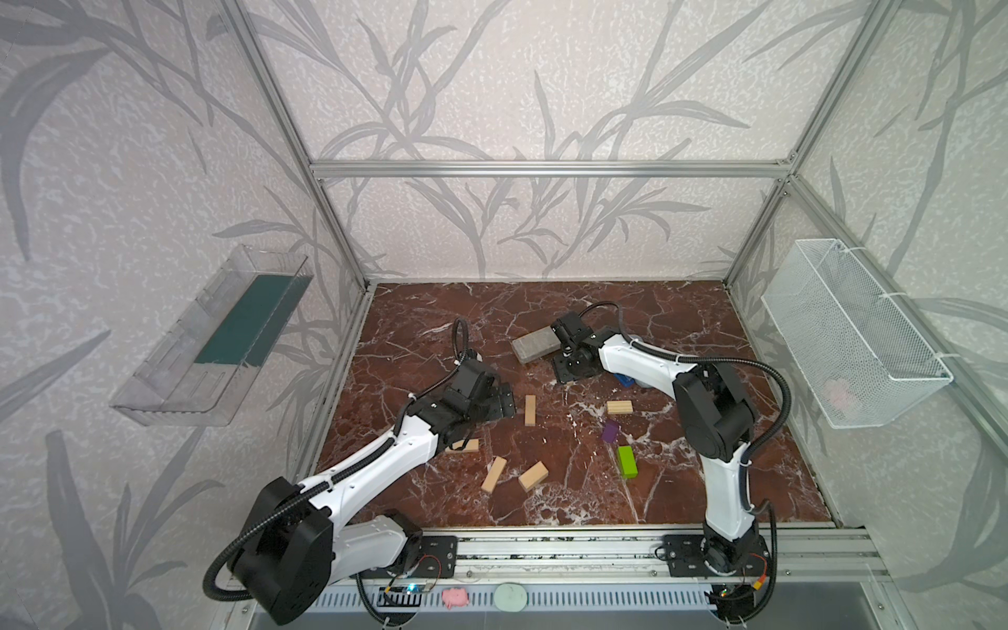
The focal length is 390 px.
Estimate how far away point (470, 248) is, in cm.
119.1
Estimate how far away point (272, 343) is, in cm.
68.2
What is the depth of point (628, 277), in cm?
128.2
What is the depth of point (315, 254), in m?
1.032
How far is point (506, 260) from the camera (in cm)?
122.5
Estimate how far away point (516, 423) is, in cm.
93.5
